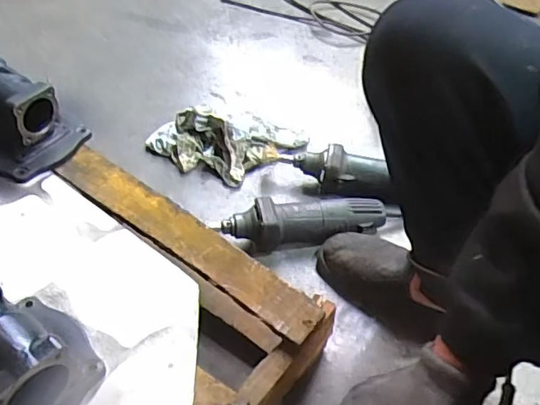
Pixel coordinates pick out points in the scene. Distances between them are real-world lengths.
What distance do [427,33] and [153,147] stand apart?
628 millimetres

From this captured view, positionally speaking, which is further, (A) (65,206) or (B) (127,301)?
(A) (65,206)

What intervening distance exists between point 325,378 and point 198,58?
72.2 centimetres

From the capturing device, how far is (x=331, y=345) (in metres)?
0.751

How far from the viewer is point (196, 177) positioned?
942 mm

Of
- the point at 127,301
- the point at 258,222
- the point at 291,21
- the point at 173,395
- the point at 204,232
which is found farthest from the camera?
the point at 291,21

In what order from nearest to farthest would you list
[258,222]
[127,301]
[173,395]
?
1. [173,395]
2. [127,301]
3. [258,222]

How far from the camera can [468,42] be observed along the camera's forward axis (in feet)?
1.359

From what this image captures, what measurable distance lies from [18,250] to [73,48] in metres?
0.649

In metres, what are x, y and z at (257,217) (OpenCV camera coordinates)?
(-0.018, 0.022, 0.810)

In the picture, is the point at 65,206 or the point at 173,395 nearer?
the point at 173,395

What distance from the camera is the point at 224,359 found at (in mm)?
742

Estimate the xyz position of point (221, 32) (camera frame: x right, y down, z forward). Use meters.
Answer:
(-0.110, -0.383, 1.266)

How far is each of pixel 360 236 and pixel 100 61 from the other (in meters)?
0.690

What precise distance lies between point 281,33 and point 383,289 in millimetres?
724

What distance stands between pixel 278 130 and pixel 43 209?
0.433 m

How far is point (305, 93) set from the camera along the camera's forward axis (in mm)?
1136

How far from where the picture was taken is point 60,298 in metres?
0.645

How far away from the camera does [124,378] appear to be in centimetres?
58.1

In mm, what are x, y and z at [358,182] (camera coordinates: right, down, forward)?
(144, -32, 908)

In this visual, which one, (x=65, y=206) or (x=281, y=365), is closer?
(x=281, y=365)

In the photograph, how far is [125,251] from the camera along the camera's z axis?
0.695 m

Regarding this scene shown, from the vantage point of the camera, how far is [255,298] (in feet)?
2.176
